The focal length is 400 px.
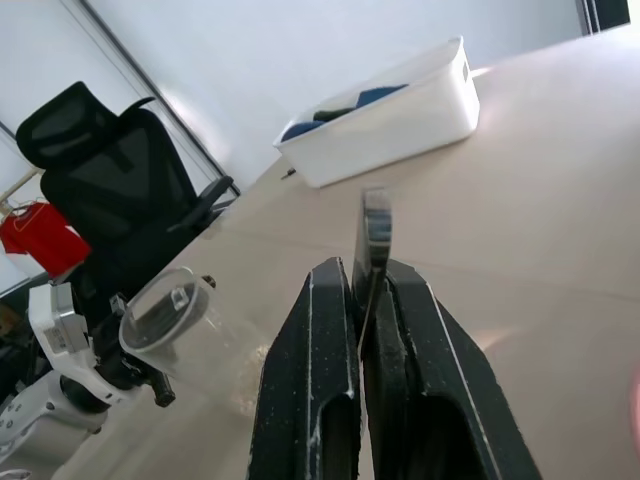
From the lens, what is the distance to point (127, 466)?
0.341 metres

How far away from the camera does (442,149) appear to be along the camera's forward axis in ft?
1.492

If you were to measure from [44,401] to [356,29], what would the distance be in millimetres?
831

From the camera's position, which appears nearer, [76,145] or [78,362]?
[78,362]

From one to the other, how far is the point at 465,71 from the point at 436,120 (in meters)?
0.059

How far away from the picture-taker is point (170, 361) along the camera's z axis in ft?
0.830

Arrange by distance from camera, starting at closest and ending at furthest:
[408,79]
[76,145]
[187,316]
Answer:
[187,316] → [408,79] → [76,145]

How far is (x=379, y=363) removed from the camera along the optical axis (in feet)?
0.204

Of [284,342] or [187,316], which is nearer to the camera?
[284,342]

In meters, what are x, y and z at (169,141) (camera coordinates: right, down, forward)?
(-0.374, -0.249, 1.001)

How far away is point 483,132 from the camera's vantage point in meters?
0.434

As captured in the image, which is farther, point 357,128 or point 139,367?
point 357,128

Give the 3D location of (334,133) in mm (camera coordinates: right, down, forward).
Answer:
(22, -129, 482)

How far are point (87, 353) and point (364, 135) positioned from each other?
1.169 ft

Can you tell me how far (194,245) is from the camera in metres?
0.711

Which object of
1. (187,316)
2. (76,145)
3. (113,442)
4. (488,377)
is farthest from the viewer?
(76,145)

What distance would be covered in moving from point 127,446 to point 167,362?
0.178 metres

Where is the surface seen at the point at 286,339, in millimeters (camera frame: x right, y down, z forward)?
(-5, 17, 66)

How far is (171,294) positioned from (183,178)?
2.768ft

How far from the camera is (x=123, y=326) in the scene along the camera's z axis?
0.841 ft

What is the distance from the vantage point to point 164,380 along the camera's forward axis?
1.006ft

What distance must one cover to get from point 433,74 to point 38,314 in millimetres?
396

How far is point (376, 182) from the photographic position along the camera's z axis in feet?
1.594
